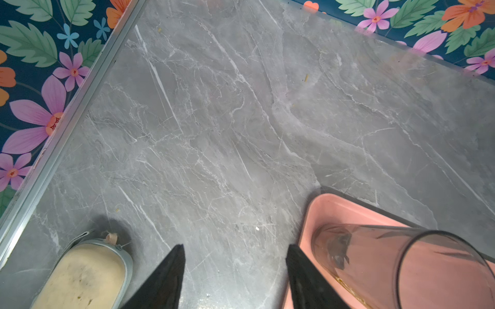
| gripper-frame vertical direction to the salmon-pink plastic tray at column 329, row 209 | down |
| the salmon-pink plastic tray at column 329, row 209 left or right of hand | right |
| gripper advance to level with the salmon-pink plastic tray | 0.14 m |
